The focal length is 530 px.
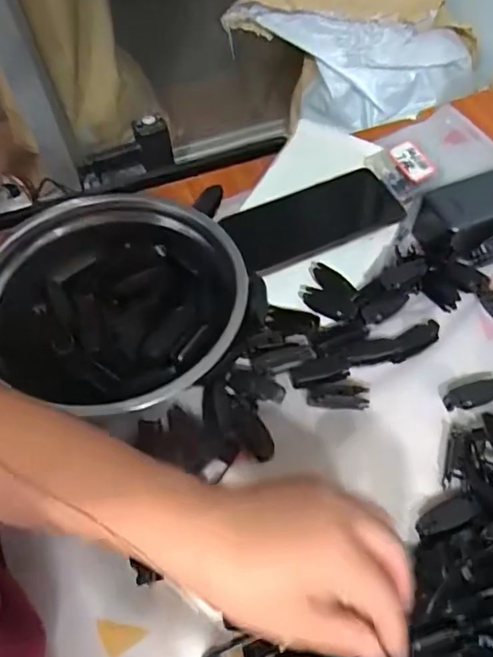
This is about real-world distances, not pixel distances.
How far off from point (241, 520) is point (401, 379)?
22.1cm

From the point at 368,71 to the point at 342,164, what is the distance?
24.52 inches

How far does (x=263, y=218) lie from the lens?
0.513 m

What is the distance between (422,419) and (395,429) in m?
0.025

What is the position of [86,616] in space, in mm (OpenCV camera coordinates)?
(-99, 181, 335)

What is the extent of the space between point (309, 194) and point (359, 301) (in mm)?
137

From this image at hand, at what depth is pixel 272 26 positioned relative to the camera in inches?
40.90

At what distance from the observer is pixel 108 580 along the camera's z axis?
0.351m

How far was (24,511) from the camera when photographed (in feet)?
0.888

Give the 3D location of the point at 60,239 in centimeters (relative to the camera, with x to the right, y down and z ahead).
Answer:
(-15.2, -7.3, 45.5)

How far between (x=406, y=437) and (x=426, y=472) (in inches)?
1.17

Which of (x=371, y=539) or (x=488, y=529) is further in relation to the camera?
(x=488, y=529)

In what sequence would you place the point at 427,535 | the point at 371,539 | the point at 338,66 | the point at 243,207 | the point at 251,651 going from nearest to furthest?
the point at 371,539, the point at 251,651, the point at 427,535, the point at 243,207, the point at 338,66

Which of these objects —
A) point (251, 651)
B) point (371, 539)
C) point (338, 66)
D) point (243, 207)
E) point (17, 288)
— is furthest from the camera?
point (338, 66)

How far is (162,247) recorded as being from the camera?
0.464m

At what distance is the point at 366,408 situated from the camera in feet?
1.323

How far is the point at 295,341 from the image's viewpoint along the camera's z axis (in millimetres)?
435

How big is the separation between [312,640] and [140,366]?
0.759 ft

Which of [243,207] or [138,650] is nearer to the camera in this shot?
[138,650]

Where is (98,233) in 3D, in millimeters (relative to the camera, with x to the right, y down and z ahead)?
(-125, -81, 470)

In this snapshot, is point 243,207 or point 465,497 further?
point 243,207

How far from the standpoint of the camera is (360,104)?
1054 mm

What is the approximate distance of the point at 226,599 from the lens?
0.794 feet
